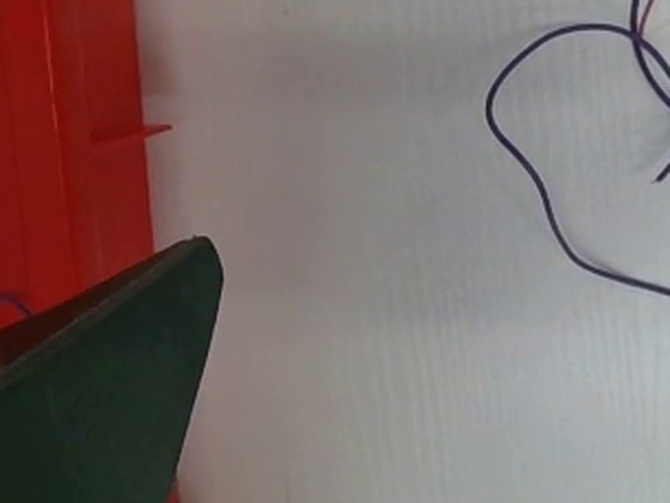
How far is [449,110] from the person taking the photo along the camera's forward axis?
268mm

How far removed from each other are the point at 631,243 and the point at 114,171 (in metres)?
0.16

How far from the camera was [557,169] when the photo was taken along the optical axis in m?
0.26

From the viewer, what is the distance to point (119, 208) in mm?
271

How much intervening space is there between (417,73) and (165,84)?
0.09 m

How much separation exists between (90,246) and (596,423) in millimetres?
168

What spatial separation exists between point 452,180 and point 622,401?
9.3 cm

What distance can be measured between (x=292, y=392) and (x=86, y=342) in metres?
0.21

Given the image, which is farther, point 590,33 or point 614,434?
point 614,434

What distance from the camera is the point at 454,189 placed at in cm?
27.5

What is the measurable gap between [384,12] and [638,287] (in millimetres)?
120

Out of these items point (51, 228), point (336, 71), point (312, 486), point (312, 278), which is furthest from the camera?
point (312, 486)

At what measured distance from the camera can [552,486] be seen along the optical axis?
292 mm

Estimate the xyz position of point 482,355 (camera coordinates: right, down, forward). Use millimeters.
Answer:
(48, 35, 287)

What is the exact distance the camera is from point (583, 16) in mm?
249

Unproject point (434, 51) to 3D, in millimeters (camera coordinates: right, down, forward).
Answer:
(30, -63, 265)

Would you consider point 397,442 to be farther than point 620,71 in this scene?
Yes

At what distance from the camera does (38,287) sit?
0.23 metres

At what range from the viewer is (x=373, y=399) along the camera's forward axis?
30.2 centimetres

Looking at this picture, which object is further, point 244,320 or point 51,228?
point 244,320

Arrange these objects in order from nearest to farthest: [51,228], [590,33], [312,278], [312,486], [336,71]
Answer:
[51,228] → [590,33] → [336,71] → [312,278] → [312,486]

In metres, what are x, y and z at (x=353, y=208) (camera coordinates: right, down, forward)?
(0.005, -0.014, 0.286)

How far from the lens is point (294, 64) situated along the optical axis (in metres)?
0.28
